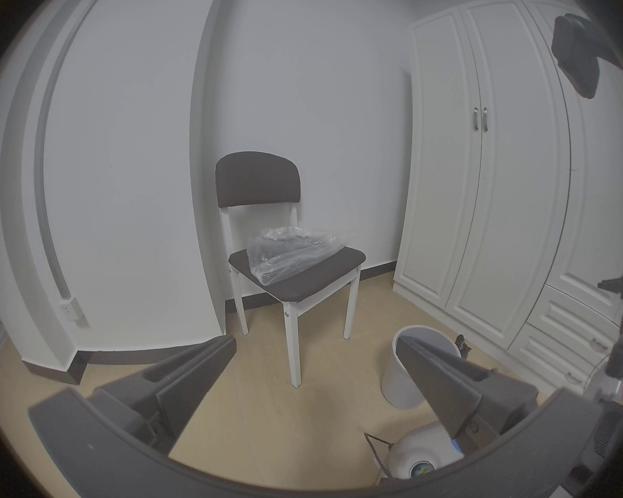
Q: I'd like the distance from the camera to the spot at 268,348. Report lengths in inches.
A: Looks like 29 in.
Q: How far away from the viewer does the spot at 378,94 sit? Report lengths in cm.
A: Its depth is about 87 cm.
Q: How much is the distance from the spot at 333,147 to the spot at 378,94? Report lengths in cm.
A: Approximately 53 cm.
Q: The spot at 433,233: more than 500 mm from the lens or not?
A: yes
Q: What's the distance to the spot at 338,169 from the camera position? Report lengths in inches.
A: 37 in, roughly.
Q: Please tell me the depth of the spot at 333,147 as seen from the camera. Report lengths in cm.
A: Estimated at 89 cm.
